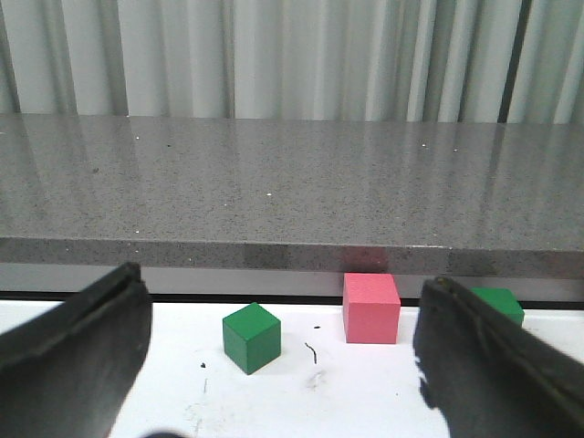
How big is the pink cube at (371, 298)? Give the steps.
Physical span ~ 8.1 cm
Opposite edges: (371, 274), (371, 342)
Apparent span = 342 - 274 = 68 px
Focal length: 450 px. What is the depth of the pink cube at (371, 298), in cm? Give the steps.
Distance from the camera = focal length * physical span / apparent span = 450 * 8.1 / 68 = 53.6 cm
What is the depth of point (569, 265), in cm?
56.7
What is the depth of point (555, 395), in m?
0.067
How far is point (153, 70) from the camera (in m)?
1.121
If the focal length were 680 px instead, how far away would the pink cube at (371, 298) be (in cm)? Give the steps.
Distance from the camera = focal length * physical span / apparent span = 680 * 8.1 / 68 = 81.0 cm
